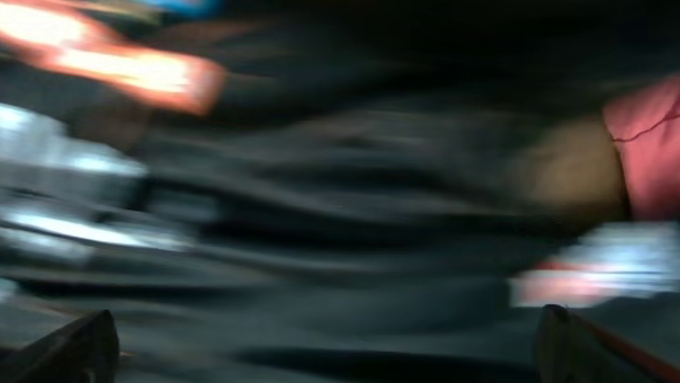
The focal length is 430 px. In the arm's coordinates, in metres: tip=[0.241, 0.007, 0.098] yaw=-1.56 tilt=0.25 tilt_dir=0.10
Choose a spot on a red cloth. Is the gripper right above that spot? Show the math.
Red cloth: pixel (676, 123)
Where the gripper would land: (328, 217)
Gap right in the picture ≈ 0.149 m
Gap up in the picture ≈ 0.046 m
Picture right, in the arm's axes = (cos(yaw), sin(yaw)) = (cos(-1.56), sin(-1.56)) = (0.011, -1.000)
Picture up, in the arm's axes = (-sin(yaw), cos(yaw)) = (1.000, 0.011)
Move = gap right * picture right + gap up * picture up = 0.149 * (0.011, -1.000) + 0.046 * (1.000, 0.011) = (0.048, -0.148) m
Target = tip + move = (0.241, 0.007) + (0.048, -0.148) = (0.289, -0.141) m
Length of the move = sqrt(0.048^2 + (-0.148)^2) = 0.156 m
Lined up (within 0.02 m)? 0.156 >= 0.02, so no
